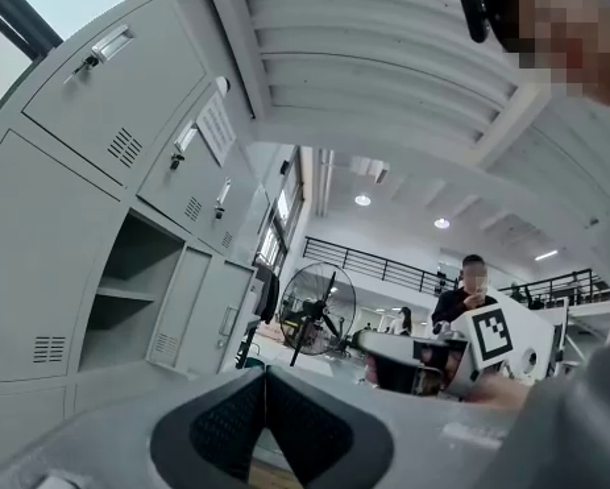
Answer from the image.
Depth estimate for the open door at 199,318, please. Reply in plain English. -> Depth: 54cm.
closest to cam between the spot at pixel 316,318 and the spot at pixel 355,258? Reply in plain English. -> The spot at pixel 316,318 is closer.
Distance between the open door at 199,318 and the spot at pixel 355,258 please
Reply in plain English. -> About 612cm, straight-line.
The spot at pixel 228,199 is how far from the spot at pixel 92,338? Reply in plain English. -> The distance is about 78cm.
Along the optical axis, what's the offset from the spot at pixel 305,426 to the spot at pixel 131,226? Reply in plain English. -> Roughly 55cm.
Find the real distance, not the image one, between the spot at pixel 305,426 and the spot at pixel 178,303. Reply in plain English. -> That's roughly 63cm.
What's the straight distance from the spot at pixel 316,318 over to the spot at pixel 131,226? Reply in plain English. -> That's roughly 145cm.
Looking at this photo, what's the depth of the spot at pixel 92,338? Reply in plain English. -> Depth: 43cm.
